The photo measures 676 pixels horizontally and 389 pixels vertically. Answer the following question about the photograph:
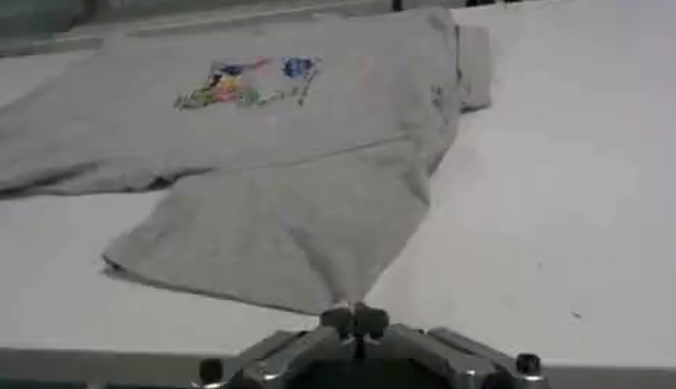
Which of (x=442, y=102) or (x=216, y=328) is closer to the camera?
(x=216, y=328)

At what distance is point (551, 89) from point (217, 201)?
0.973 ft

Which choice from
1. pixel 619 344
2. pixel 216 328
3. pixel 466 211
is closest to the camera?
pixel 619 344

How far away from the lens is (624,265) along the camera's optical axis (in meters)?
0.24

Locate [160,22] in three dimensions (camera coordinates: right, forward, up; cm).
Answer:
(-44.9, 124.1, 43.4)

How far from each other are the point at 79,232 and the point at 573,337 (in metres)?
0.31

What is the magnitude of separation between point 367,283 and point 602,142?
0.680ft

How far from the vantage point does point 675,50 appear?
45.3 cm

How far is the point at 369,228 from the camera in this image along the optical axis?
11.30 inches

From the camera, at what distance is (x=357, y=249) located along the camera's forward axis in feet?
0.89

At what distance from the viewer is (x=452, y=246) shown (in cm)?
26.6

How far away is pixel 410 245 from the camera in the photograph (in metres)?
0.27

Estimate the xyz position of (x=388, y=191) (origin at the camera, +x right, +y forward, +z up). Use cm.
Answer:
(3.3, 31.5, 0.2)

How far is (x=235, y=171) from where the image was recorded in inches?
14.34

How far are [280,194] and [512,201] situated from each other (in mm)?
147

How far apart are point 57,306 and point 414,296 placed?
0.20 metres

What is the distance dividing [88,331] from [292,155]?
18.9cm

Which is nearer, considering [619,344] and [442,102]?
[619,344]

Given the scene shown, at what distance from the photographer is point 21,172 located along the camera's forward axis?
0.41 meters

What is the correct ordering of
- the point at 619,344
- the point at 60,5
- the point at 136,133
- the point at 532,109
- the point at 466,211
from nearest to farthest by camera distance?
the point at 619,344
the point at 466,211
the point at 532,109
the point at 136,133
the point at 60,5

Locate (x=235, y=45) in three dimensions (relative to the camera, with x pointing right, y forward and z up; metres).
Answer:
(-0.137, 0.653, 0.197)

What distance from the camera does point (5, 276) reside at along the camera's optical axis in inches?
11.97

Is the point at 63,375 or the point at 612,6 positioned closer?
the point at 63,375
